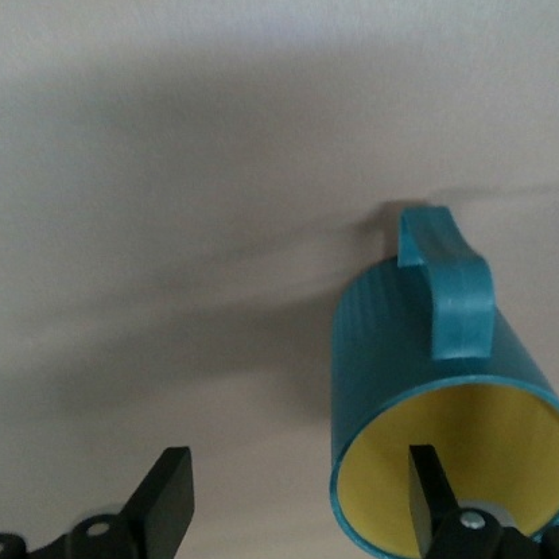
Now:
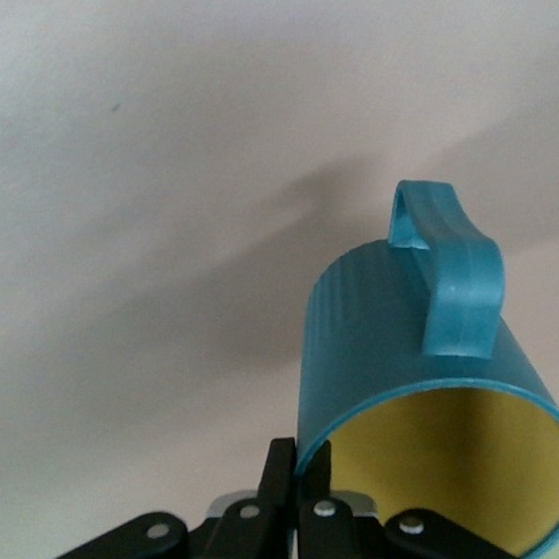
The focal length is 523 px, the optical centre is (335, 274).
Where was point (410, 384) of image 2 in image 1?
moved
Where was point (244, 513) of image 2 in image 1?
on the gripper
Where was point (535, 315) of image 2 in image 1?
[216, 557]
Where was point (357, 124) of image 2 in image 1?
[15, 352]
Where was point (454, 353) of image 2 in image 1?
moved
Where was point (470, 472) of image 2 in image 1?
moved
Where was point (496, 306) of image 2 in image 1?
moved
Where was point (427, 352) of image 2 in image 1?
moved
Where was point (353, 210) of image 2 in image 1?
[13, 426]
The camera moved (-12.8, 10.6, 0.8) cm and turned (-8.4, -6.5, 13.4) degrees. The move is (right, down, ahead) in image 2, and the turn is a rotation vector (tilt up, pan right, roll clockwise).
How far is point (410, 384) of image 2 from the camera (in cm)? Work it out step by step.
Match in image 1: it moved, so can't triangulate
Depth: about 12.8 cm
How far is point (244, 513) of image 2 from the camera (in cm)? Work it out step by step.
Match in image 1: it moves with the camera, so can't triangulate
Depth: about 11.5 cm
